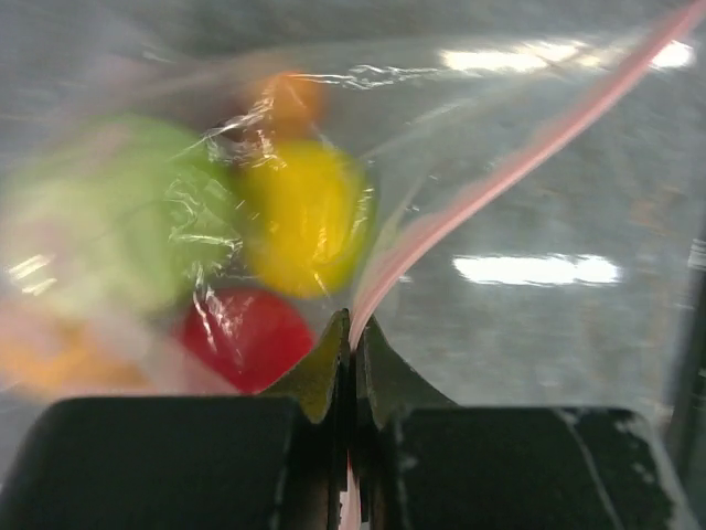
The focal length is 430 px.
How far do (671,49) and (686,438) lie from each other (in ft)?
0.804

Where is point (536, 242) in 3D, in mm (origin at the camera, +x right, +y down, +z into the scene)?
(107, -14, 259)

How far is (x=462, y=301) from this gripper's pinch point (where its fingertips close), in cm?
14.2

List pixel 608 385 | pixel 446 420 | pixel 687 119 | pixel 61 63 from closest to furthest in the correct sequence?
pixel 446 420 → pixel 687 119 → pixel 61 63 → pixel 608 385

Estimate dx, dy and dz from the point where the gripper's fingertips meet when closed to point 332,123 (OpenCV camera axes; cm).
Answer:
(-1.4, -10.2, 10.1)

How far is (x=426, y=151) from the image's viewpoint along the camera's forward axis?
250 mm

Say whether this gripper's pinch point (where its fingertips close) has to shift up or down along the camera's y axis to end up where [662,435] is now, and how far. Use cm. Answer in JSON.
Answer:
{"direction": "down", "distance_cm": 9.6}

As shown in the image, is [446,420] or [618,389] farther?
[618,389]

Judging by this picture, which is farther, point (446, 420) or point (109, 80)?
point (109, 80)

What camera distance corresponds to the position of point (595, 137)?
0.789 ft

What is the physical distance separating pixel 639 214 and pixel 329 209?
0.594 feet

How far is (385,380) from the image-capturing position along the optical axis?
0.293ft

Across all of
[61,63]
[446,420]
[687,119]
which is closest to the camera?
[446,420]

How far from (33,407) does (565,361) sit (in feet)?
1.274

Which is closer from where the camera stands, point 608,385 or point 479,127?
point 479,127

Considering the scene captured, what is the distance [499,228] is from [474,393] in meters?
0.113

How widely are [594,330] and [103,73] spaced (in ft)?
1.111

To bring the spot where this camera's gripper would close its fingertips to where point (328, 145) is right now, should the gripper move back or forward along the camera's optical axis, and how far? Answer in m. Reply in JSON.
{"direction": "forward", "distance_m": 0.104}

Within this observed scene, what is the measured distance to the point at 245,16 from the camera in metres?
0.239

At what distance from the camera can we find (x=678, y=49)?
0.739 feet

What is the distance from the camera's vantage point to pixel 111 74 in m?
0.254

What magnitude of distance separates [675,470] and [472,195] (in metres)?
0.240

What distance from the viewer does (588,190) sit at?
249mm

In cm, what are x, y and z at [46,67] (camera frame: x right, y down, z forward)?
(-18.7, -11.9, 25.6)

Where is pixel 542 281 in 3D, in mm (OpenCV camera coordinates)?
(113, 9, 266)

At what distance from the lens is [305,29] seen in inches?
9.37

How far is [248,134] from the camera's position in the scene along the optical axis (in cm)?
24.6
